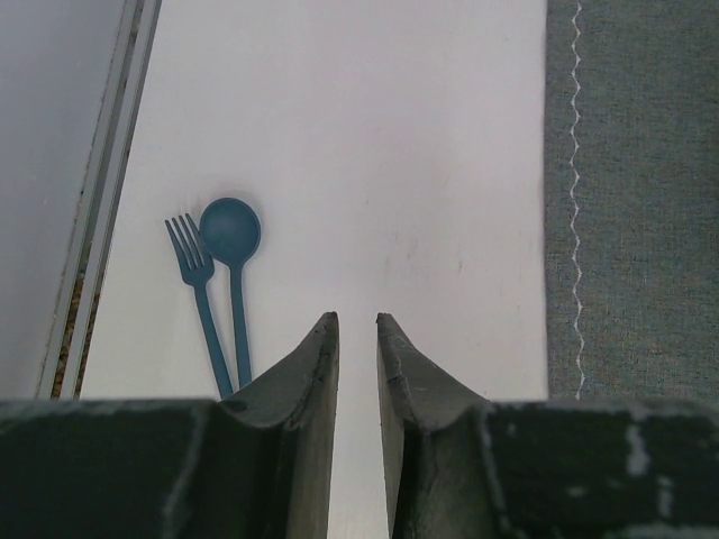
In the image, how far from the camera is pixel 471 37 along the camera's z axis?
328 mm

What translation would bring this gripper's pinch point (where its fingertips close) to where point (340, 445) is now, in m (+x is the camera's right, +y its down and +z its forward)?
(-0.012, 0.094, 0.130)

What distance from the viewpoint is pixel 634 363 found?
0.277 metres

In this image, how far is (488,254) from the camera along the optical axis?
29.6 cm

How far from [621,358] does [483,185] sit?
0.474 feet

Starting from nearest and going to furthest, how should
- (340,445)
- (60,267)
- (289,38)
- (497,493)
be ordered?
(497,493), (340,445), (289,38), (60,267)

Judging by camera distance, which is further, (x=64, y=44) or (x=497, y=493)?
(x=64, y=44)

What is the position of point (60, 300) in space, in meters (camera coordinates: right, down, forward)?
(-0.251, 0.025, 0.358)

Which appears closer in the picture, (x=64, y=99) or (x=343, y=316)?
(x=343, y=316)

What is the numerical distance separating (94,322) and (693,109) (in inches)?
17.70

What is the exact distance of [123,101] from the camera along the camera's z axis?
377mm

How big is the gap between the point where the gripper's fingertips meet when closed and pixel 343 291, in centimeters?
14.9

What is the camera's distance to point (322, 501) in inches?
3.46

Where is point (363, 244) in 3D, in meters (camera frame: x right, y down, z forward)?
(0.000, -0.018, 0.303)

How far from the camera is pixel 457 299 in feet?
0.958

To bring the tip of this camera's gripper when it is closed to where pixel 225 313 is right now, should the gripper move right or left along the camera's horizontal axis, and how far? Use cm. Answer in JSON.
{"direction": "left", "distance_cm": 9.2}

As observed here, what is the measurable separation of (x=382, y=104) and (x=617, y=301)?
0.212 metres

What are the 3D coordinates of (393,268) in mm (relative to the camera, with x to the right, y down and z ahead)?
(21, -1, 299)

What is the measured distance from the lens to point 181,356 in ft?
0.973

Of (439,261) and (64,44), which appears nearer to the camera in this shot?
(439,261)

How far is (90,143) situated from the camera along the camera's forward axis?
382 millimetres

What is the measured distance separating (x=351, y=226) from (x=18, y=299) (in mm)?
254

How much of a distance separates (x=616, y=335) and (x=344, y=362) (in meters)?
0.178

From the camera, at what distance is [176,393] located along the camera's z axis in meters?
0.292

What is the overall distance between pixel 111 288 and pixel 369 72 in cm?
24.5

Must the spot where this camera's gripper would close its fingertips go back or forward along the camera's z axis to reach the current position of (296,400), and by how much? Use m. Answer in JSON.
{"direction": "back", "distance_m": 0.072}

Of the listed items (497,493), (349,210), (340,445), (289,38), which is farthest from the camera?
(289,38)
